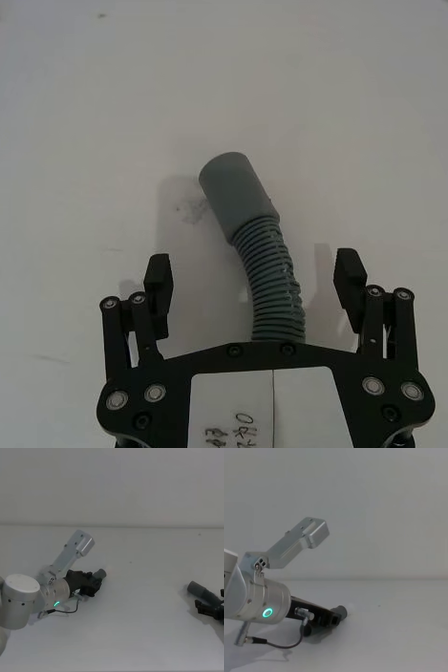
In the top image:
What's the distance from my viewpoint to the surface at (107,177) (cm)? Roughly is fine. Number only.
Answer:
23
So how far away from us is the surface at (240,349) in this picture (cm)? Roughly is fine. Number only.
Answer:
12
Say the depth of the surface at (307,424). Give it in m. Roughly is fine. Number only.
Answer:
0.09
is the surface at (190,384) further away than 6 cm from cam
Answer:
Yes.
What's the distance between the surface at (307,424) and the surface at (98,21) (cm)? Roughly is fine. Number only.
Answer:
30
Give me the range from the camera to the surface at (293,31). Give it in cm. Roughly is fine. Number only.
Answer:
28
